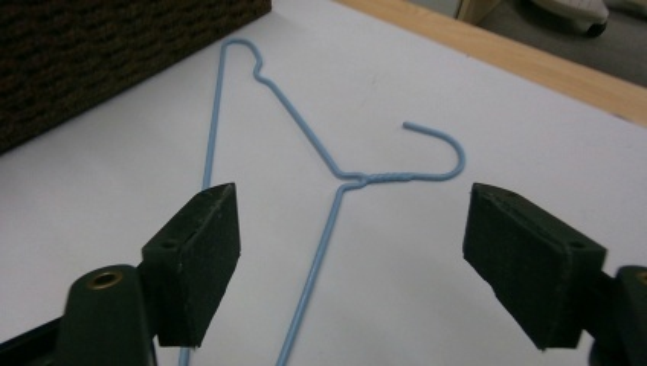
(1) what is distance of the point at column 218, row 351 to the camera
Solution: Around 17.8 centimeters.
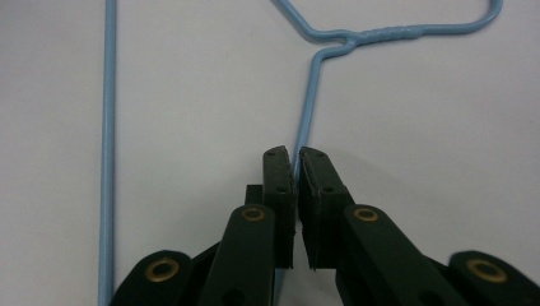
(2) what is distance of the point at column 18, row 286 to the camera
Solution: Around 10.2 centimeters.
